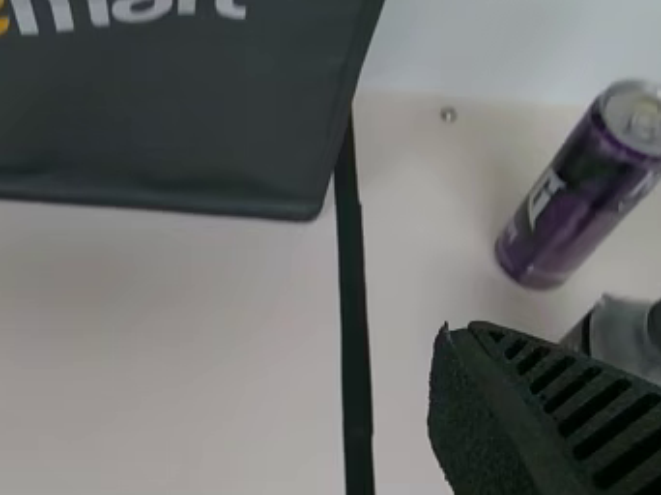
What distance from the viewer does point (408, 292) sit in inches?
21.30

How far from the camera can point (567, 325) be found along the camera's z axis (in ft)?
1.810

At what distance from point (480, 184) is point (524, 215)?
8.4cm

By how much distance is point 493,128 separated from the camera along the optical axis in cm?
64.0

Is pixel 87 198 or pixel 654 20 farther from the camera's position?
pixel 654 20

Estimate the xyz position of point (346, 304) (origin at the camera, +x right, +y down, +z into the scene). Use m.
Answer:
(0.010, 0.040, 0.527)

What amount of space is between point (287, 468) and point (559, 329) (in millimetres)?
220

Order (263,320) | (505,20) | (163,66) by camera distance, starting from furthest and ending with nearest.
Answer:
(505,20), (263,320), (163,66)

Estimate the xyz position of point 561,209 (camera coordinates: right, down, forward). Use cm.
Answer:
(14.1, -2.2, 49.6)

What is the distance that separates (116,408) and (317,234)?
191 millimetres

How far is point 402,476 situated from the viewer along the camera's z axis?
470 mm

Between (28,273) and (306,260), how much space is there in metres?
0.192

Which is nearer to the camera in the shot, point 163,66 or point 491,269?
point 163,66

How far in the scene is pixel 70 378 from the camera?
459 mm

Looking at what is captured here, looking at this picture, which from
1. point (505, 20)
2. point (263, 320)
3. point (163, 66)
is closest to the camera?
point (163, 66)

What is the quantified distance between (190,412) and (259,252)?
12.8cm

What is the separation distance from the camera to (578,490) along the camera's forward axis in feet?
0.263

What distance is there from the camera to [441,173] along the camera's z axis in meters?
0.605

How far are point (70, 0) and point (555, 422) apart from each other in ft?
1.097

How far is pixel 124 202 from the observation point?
527 millimetres

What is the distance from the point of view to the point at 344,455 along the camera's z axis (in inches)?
18.48

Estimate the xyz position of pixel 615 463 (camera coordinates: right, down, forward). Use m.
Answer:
(0.030, 0.023, 0.084)

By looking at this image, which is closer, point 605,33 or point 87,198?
point 87,198
